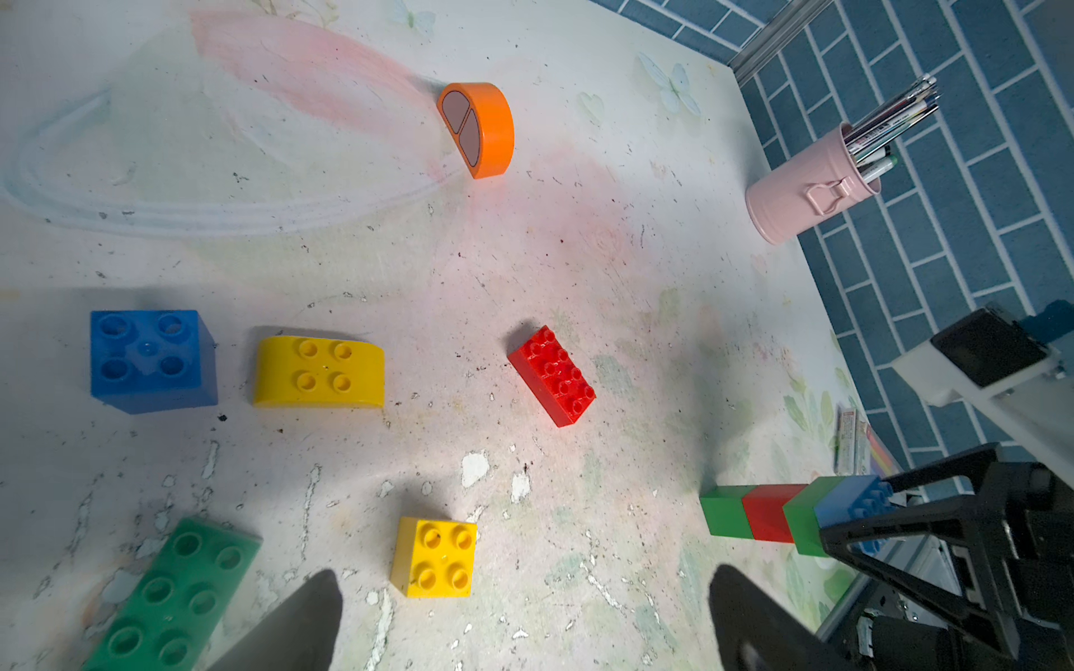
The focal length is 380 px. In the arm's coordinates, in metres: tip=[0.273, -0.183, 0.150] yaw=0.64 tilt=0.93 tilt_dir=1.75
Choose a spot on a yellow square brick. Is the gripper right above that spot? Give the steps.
Yellow square brick: at (436, 557)
Going straight down, the gripper lands at: (415, 539)
Error right in the picture ≈ 0.010 m
Error up in the picture ≈ -0.009 m
Picture right, in the arm's axes = (cos(yaw), sin(yaw)) = (cos(0.64), sin(0.64)) = (0.802, 0.597)
Picture up, in the arm's axes = (-sin(yaw), cos(yaw)) = (-0.597, 0.802)
Move = error right × picture right + error up × picture up = 0.010 × (0.802, 0.597) + (-0.009) × (-0.597, 0.802) = (0.013, -0.001) m
New position = tip + move = (0.273, -0.183) + (0.013, -0.001) = (0.286, -0.184) m
Length of the move = √(0.013² + (-0.001)²) = 0.013 m
Lined up (within 0.02 m)? 0.013 < 0.02, so yes
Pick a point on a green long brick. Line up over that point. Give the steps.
Green long brick: at (175, 593)
Going straight down, the gripper lands at: (415, 539)
Error right in the picture ≈ -0.089 m
Error up in the picture ≈ -0.015 m
Picture right, in the arm's axes = (cos(yaw), sin(yaw)) = (cos(0.64), sin(0.64)) = (0.802, 0.597)
Picture up, in the arm's axes = (-sin(yaw), cos(yaw)) = (-0.597, 0.802)
Move = error right × picture right + error up × picture up = -0.089 × (0.802, 0.597) + (-0.015) × (-0.597, 0.802) = (-0.062, -0.065) m
New position = tip + move = (0.273, -0.183) + (-0.062, -0.065) = (0.211, -0.248) m
Length of the move = √((-0.062)² + (-0.065)²) = 0.090 m
Lined up already (within 0.02 m)? 0.090 ≥ 0.02, so no
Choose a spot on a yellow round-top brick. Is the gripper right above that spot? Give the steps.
Yellow round-top brick: at (320, 372)
Going straight down, the gripper lands at: (415, 539)
Error right in the picture ≈ -0.051 m
Error up in the picture ≈ 0.075 m
Picture right, in the arm's axes = (cos(yaw), sin(yaw)) = (cos(0.64), sin(0.64)) = (0.802, 0.597)
Picture up, in the arm's axes = (-sin(yaw), cos(yaw)) = (-0.597, 0.802)
Move = error right × picture right + error up × picture up = -0.051 × (0.802, 0.597) + 0.075 × (-0.597, 0.802) = (-0.086, 0.030) m
New position = tip + move = (0.273, -0.183) + (-0.086, 0.030) = (0.187, -0.153) m
Length of the move = √((-0.086)² + 0.030²) = 0.091 m
Lined up (within 0.02 m)? 0.091 ≥ 0.02, so no
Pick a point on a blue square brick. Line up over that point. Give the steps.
Blue square brick: at (150, 360)
Going straight down, the gripper lands at: (415, 539)
Error right in the picture ≈ -0.110 m
Error up in the picture ≈ 0.066 m
Picture right, in the arm's axes = (cos(yaw), sin(yaw)) = (cos(0.64), sin(0.64)) = (0.802, 0.597)
Picture up, in the arm's axes = (-sin(yaw), cos(yaw)) = (-0.597, 0.802)
Move = error right × picture right + error up × picture up = -0.110 × (0.802, 0.597) + 0.066 × (-0.597, 0.802) = (-0.128, -0.013) m
New position = tip + move = (0.273, -0.183) + (-0.128, -0.013) = (0.145, -0.196) m
Length of the move = √((-0.128)² + (-0.013)²) = 0.129 m
Lined up already (within 0.02 m)? 0.129 ≥ 0.02, so no
